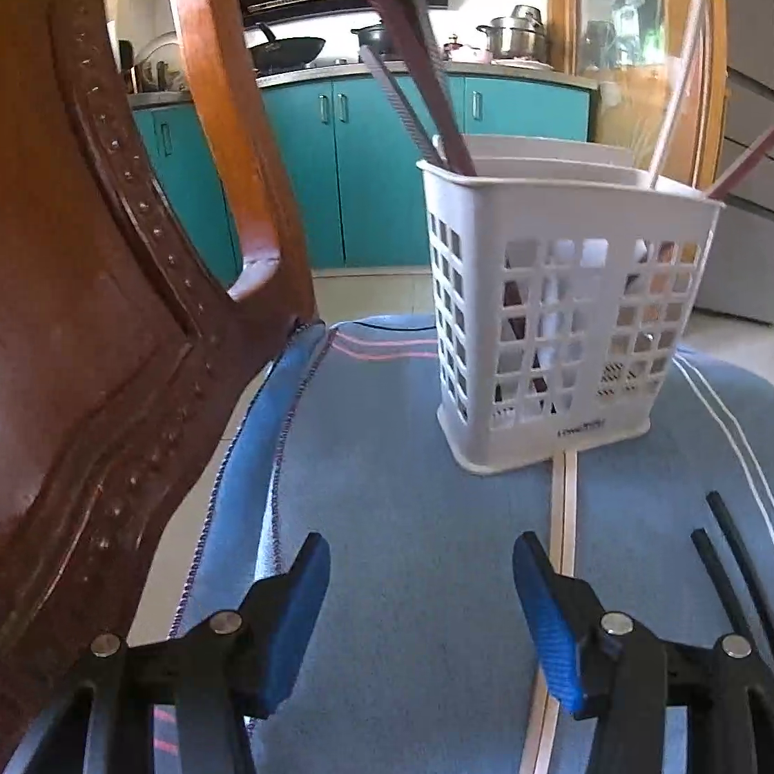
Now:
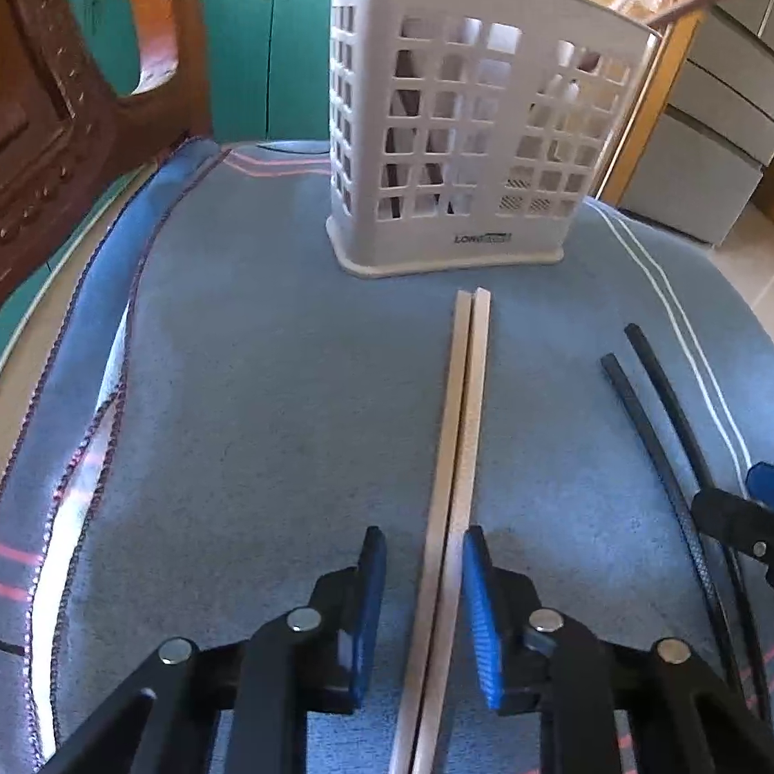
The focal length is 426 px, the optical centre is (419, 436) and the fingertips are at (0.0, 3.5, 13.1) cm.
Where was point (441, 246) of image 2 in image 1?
[546, 442]
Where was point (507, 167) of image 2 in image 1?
[601, 366]
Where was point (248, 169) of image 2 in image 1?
[357, 352]
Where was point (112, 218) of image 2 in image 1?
[240, 419]
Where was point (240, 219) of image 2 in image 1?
[360, 413]
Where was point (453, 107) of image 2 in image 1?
[554, 325]
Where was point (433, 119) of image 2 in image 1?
[538, 339]
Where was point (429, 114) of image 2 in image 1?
[534, 336]
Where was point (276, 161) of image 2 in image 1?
[380, 341]
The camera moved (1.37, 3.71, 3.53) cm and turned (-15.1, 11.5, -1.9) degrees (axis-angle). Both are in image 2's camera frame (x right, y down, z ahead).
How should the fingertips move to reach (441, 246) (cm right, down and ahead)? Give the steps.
In image 1: (546, 442)
Lens distortion: too large to triangulate
Depth ≈ 19.6 cm
Right of the camera ≈ 1.1 cm
Down from the camera ≈ -9.4 cm
Offset = (right, down, depth) - fingertips = (1.1, -9.4, 19.6) - (0.0, 3.5, 13.1) = (1.1, -12.9, 6.5) cm
Would closing now pinch that exact spot? no
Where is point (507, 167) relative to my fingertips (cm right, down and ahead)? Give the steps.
In image 1: (601, 366)
Lens distortion: too large to triangulate
Depth ≈ 16.3 cm
Right of the camera ≈ 4.0 cm
Down from the camera ≈ -12.3 cm
Offset = (right, down, depth) - fingertips = (4.0, -12.3, 16.3) - (0.0, 3.5, 13.1) = (4.0, -15.8, 3.2) cm
Would closing now pinch that exact spot? no
